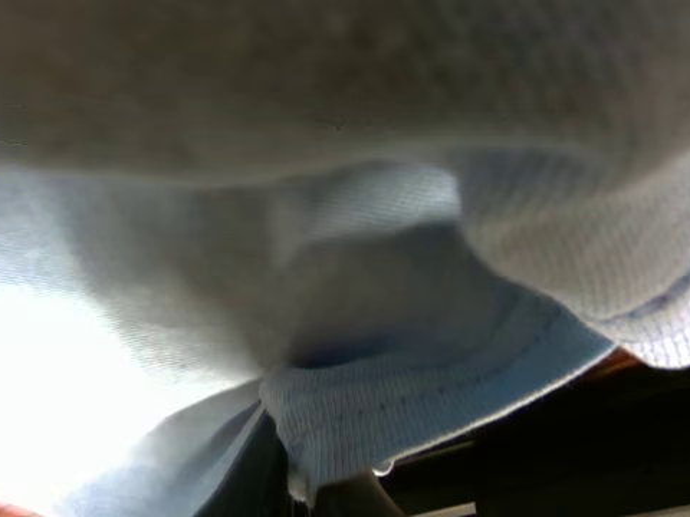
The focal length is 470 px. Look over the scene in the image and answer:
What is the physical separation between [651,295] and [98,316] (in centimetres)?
10.2

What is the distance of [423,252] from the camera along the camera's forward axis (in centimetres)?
8.4

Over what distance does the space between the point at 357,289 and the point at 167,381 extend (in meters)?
0.049

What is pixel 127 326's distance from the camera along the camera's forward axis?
3.57 inches

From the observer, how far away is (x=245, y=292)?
3.41 inches

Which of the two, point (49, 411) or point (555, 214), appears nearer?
point (555, 214)

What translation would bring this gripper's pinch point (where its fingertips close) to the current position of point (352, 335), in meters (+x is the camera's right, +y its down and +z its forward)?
(0.011, -0.019, -0.001)

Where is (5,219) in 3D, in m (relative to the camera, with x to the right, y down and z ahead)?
(-0.058, -0.007, 0.073)

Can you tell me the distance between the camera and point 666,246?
81 mm

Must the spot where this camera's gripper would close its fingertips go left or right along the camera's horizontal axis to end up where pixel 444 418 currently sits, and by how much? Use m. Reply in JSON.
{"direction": "right", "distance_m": 0.029}

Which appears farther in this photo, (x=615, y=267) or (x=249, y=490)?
(x=615, y=267)

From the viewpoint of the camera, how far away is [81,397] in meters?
0.103

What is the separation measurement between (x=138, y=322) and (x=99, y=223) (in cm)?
2.4

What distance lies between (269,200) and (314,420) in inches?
1.52

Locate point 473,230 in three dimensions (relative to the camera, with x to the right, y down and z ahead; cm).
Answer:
(2.2, -0.5, 8.2)

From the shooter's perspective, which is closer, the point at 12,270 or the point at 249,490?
the point at 249,490

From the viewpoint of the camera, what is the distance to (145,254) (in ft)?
0.264

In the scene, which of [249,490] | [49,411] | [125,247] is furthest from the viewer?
[49,411]

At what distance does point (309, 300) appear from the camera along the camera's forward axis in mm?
89

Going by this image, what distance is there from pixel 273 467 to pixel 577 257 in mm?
60

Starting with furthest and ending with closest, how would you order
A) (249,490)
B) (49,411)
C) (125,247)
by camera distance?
(49,411) → (125,247) → (249,490)

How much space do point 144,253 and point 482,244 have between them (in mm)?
59

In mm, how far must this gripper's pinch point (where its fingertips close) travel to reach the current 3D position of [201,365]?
24

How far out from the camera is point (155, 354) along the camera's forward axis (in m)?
0.096

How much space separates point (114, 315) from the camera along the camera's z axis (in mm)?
89

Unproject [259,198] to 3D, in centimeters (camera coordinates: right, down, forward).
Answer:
(-1.4, -1.0, 7.7)
